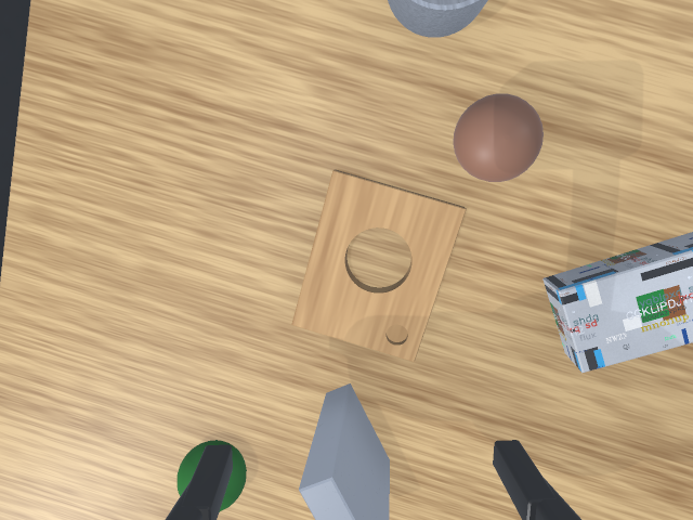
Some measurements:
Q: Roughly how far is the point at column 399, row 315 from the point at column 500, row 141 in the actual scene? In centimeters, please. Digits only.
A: 10
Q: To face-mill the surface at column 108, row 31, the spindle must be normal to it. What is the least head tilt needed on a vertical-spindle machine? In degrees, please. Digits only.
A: 0
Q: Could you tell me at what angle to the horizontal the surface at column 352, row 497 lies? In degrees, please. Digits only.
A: 90
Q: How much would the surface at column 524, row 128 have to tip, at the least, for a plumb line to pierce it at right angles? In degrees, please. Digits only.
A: 26
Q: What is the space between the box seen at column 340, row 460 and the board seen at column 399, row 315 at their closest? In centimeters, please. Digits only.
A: 3
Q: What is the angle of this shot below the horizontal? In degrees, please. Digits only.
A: 76
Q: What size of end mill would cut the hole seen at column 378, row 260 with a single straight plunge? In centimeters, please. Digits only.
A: 4
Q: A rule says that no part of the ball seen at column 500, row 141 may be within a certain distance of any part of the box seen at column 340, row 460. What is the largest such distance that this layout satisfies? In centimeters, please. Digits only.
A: 14
